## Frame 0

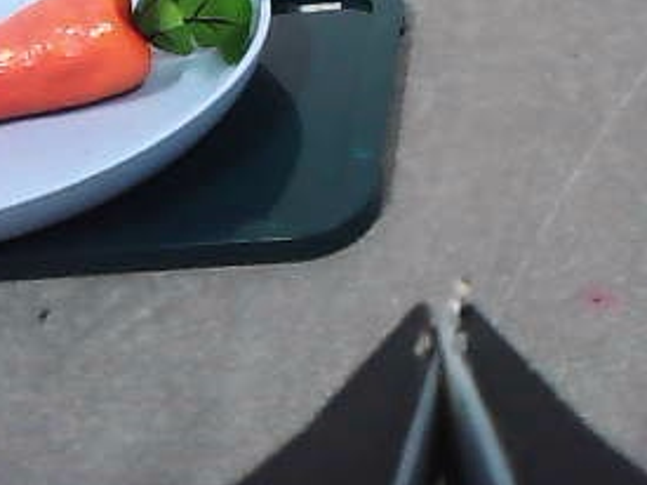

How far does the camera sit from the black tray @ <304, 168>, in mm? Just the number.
346
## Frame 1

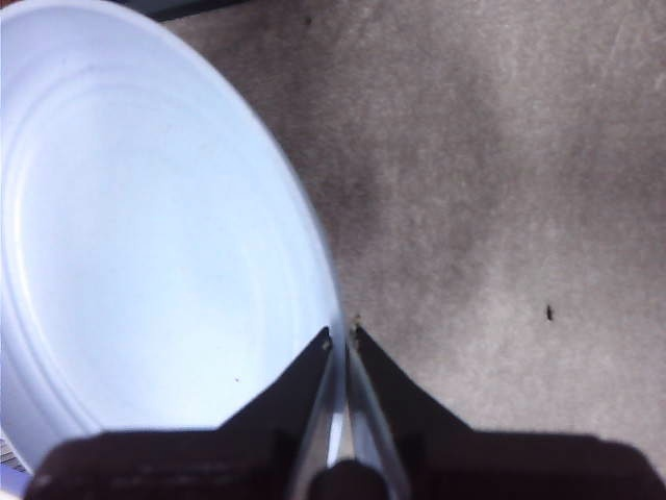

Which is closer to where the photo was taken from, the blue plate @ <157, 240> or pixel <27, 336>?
blue plate @ <157, 240>
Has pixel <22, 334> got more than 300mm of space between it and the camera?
No
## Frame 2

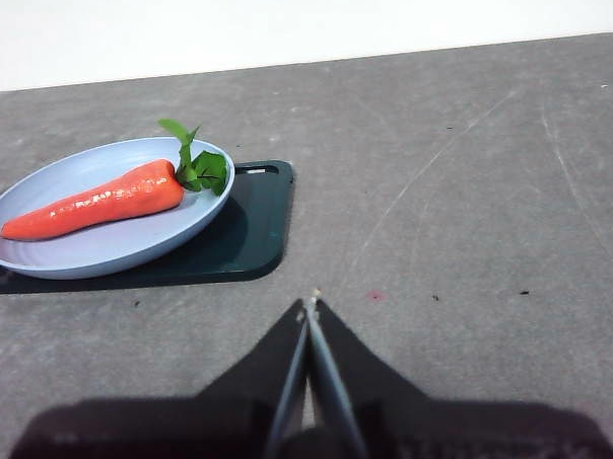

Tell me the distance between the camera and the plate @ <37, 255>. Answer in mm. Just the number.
348
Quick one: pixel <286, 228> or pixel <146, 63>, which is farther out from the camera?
pixel <146, 63>
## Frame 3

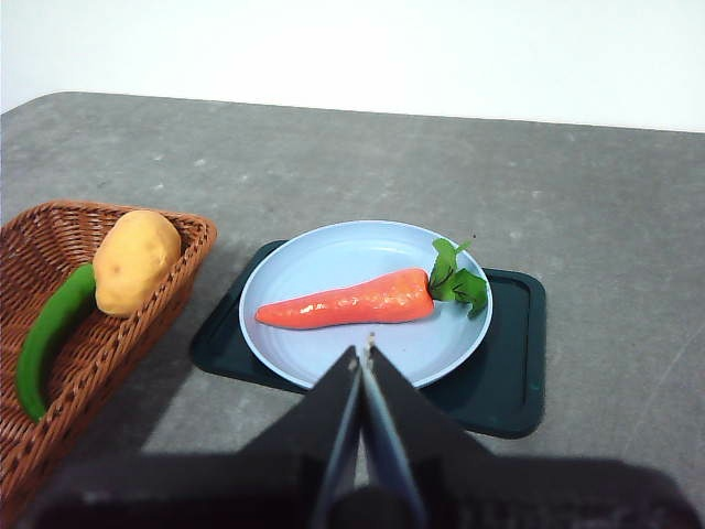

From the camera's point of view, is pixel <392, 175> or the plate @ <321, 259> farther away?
pixel <392, 175>
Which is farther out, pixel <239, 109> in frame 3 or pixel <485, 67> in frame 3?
pixel <239, 109> in frame 3
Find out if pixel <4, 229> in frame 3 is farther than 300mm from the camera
Yes
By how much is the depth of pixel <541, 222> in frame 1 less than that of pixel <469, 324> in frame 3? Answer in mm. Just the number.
202
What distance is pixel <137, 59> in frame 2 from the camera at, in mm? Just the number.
733
